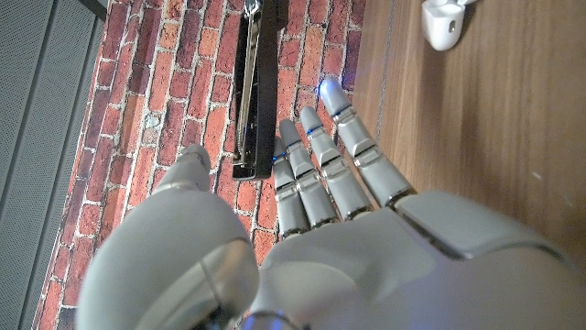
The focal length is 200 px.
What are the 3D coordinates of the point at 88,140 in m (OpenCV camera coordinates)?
(-0.644, -0.086, 0.657)

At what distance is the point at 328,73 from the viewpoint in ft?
2.092

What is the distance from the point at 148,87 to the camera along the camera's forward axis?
661 millimetres

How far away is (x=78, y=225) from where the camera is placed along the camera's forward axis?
0.615 m

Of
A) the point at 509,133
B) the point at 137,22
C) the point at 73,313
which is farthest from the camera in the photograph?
the point at 137,22

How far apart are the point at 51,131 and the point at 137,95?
0.891 meters

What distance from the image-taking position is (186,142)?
63.6cm

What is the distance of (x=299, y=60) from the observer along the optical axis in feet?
2.116

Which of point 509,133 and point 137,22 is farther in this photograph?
point 137,22

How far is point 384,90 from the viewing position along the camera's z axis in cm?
35.7

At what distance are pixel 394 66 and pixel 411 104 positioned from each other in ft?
0.364

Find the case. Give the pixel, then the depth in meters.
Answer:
(446, 21), 0.172 meters

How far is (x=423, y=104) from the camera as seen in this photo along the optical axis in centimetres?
22.3

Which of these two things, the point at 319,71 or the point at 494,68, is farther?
the point at 319,71

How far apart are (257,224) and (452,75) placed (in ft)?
1.751

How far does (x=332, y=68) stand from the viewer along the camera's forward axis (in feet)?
2.096

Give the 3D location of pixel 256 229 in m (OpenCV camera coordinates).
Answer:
(-0.094, 0.162, 0.603)

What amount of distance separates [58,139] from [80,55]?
0.460 m
